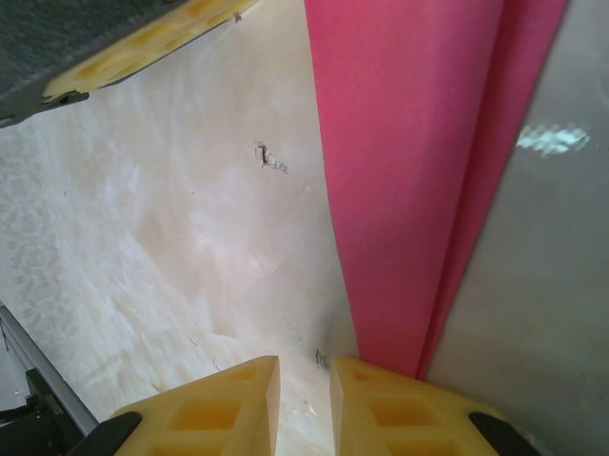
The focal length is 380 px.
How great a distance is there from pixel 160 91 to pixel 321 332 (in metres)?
0.094

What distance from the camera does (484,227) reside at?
64 millimetres

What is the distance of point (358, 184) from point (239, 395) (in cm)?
4.8

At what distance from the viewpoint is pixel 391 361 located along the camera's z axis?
0.082 m

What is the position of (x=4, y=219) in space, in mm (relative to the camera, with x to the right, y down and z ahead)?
(-298, -12, 367)

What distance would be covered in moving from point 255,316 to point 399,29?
3.33 inches

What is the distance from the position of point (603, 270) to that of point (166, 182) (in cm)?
12.5

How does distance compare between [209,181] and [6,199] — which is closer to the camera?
[209,181]

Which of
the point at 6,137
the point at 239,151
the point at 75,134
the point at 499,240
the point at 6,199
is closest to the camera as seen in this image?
the point at 499,240

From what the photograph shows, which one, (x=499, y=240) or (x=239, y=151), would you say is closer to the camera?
(x=499, y=240)

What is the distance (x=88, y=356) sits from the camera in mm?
258

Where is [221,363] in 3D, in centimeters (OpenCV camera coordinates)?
(-3.0, 4.7, 13.4)

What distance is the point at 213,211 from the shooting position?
0.385 feet

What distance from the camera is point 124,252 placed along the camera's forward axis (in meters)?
0.174

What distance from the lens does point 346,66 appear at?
0.243ft

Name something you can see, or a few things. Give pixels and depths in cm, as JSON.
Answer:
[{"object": "paper", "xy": [419, 171], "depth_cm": 6.9}]

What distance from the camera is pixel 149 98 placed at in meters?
0.130

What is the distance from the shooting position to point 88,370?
0.265 m
